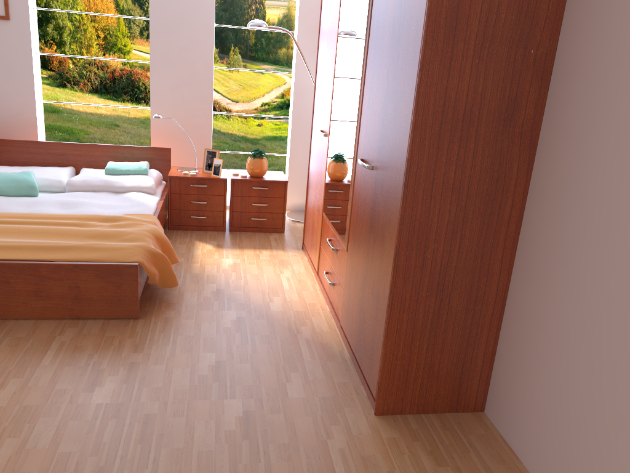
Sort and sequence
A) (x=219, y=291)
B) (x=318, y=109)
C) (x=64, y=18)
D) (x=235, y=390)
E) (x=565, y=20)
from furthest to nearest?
(x=64, y=18) > (x=318, y=109) > (x=219, y=291) > (x=235, y=390) > (x=565, y=20)

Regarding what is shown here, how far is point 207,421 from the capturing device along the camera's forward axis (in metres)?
2.04

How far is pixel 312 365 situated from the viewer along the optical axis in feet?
8.12

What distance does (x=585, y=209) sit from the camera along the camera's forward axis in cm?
166

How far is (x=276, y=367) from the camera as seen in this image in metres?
2.44

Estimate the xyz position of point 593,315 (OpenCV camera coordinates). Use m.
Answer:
(0.82, 0.23, 1.61)

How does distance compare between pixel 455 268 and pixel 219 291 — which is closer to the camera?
pixel 455 268

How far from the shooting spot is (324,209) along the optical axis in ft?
10.6

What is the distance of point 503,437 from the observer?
2.08 metres

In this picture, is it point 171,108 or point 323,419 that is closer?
point 323,419

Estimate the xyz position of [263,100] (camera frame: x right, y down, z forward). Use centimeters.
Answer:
(-63, -164, 658)

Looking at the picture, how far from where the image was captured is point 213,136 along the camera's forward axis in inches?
264

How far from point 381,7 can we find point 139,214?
1.94m

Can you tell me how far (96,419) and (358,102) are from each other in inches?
67.4

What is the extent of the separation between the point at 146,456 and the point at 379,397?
876mm

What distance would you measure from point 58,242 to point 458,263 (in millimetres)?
1984

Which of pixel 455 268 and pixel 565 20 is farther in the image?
pixel 455 268

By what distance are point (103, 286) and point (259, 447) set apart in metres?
1.24

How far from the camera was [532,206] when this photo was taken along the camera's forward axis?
6.34 feet

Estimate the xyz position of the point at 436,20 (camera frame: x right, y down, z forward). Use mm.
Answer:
(384, -681, 1722)

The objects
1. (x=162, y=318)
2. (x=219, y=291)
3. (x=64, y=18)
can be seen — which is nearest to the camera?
(x=162, y=318)

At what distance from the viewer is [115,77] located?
6.36m

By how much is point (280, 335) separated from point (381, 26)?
1502 mm
